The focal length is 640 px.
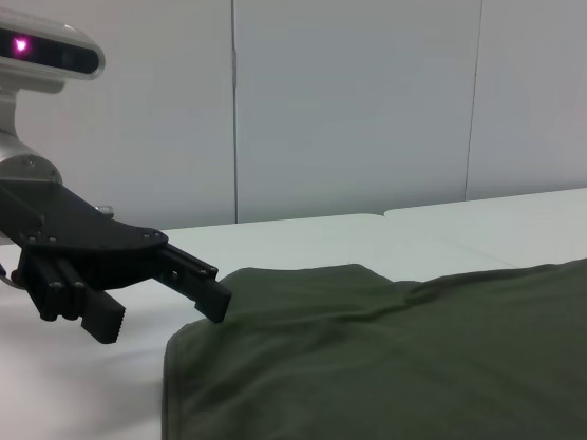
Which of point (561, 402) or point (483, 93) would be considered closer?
point (561, 402)

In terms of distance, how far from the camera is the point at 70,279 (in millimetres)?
361

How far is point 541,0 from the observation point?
3.259 ft

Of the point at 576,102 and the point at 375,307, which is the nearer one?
the point at 375,307

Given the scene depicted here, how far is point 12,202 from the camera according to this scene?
0.418 metres

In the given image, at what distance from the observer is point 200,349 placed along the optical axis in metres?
0.455

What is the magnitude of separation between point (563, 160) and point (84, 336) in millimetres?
871

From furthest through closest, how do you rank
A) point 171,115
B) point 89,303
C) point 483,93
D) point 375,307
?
1. point 483,93
2. point 171,115
3. point 375,307
4. point 89,303

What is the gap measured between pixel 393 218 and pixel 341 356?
0.468 m

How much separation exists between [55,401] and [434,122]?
2.395ft

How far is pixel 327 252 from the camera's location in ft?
2.384

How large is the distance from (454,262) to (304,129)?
31.4cm

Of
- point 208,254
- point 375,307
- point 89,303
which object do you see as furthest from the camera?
point 208,254

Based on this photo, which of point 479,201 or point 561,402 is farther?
point 479,201

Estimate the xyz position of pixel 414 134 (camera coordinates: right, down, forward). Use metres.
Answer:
(0.183, -0.129, 0.971)

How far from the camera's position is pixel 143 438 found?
362 mm

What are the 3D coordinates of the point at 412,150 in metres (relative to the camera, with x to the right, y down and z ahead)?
(0.181, -0.106, 0.976)

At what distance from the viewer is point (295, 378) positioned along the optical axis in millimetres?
419

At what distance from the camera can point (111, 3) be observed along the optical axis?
30.43 inches

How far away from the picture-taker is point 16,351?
0.468 metres

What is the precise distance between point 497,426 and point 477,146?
28.03 inches

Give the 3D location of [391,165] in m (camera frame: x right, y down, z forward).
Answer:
(0.148, -0.083, 0.969)

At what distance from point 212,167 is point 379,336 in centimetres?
45.1
